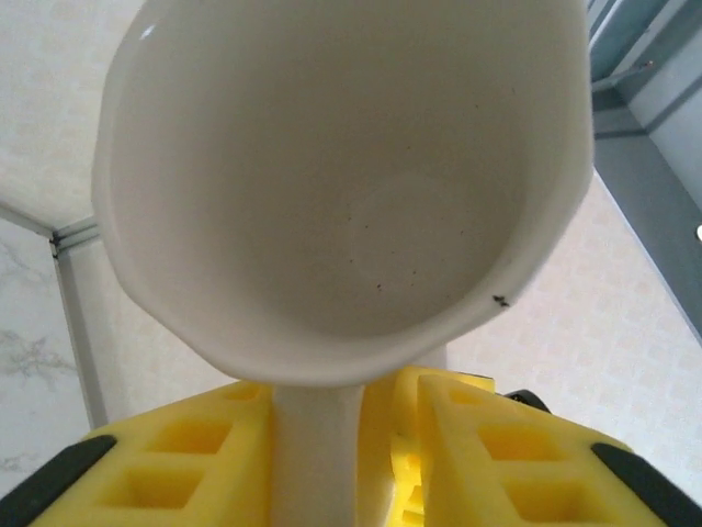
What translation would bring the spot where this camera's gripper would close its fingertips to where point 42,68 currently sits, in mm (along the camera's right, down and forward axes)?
(-349, -248, 386)

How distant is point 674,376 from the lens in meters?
0.684

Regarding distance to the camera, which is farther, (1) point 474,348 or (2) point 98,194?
(1) point 474,348

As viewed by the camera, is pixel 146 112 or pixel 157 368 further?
pixel 157 368

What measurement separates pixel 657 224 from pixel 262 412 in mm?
3312

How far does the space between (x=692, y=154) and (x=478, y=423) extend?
3403mm

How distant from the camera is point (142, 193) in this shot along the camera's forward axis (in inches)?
3.05

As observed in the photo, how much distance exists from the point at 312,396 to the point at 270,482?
17mm

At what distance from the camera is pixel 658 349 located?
69.5cm

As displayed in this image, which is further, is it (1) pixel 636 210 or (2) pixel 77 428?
(1) pixel 636 210

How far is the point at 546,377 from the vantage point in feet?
2.269

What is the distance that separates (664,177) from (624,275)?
267.1 centimetres

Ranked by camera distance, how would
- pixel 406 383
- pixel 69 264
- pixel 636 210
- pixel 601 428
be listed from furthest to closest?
pixel 636 210 > pixel 69 264 > pixel 601 428 > pixel 406 383

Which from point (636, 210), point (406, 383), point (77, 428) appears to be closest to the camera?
point (406, 383)

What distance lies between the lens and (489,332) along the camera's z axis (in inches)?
28.13

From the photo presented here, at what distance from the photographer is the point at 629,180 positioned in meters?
2.802

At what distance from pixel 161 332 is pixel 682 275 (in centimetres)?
303.5

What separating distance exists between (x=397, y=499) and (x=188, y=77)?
104 millimetres

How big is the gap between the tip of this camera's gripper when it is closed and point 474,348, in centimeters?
65.7

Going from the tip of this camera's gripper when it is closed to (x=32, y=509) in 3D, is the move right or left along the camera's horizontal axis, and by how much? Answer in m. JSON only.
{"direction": "left", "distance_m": 0.038}

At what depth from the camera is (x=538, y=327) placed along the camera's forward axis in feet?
2.337

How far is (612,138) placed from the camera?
9.470 feet

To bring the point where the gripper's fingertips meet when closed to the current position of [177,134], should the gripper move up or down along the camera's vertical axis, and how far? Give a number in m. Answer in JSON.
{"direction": "up", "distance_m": 0.055}

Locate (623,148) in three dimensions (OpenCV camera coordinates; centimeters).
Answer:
(184.6, -76.0, 286.4)

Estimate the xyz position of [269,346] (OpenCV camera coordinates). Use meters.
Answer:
(-0.013, 0.014, 0.070)

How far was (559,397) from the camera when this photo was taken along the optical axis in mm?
683

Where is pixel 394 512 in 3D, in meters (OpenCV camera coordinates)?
(0.011, 0.061, 0.103)
